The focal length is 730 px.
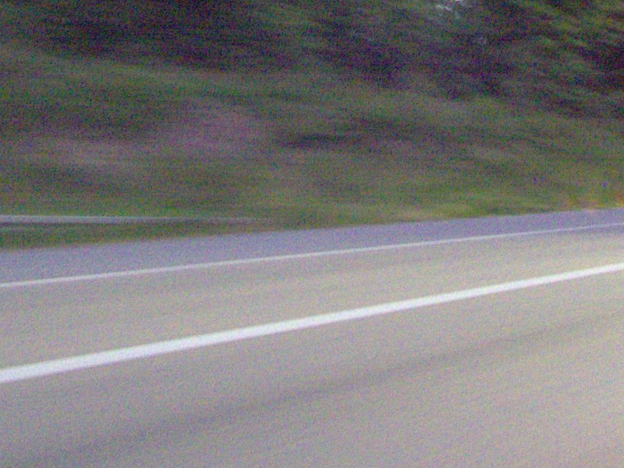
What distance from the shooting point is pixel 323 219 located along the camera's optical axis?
16.0 m

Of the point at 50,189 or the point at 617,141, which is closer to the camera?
the point at 50,189

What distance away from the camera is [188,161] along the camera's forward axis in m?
16.3

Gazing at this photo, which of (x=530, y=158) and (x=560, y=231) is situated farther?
(x=530, y=158)

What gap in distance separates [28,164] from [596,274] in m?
10.4

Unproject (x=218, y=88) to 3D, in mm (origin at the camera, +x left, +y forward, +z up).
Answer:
(2536, 19652, 3822)

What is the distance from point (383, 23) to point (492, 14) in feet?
35.9

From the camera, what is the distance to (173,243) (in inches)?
495

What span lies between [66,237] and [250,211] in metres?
3.99

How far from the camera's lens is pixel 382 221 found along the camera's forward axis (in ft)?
56.0

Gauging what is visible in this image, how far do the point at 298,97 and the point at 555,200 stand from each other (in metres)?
8.74

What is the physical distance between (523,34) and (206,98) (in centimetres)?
2434

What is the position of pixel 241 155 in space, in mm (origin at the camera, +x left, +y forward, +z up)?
(1702, 17667, 1838)

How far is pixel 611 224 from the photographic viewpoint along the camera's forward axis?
16913mm

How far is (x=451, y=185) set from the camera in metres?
20.8

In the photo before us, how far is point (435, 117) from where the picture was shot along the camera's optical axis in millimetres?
22974

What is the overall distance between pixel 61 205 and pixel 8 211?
1.83 m

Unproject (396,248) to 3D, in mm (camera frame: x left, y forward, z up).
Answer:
(-1422, 12259, -217)

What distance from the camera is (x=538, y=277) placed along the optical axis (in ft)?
30.3

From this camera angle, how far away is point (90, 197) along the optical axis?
45.7 ft

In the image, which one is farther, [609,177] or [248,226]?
[609,177]

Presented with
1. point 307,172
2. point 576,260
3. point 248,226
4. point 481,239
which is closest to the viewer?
point 576,260

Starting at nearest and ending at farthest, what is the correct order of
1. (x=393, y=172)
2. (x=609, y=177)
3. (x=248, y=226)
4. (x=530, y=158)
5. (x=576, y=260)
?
1. (x=576, y=260)
2. (x=248, y=226)
3. (x=393, y=172)
4. (x=530, y=158)
5. (x=609, y=177)
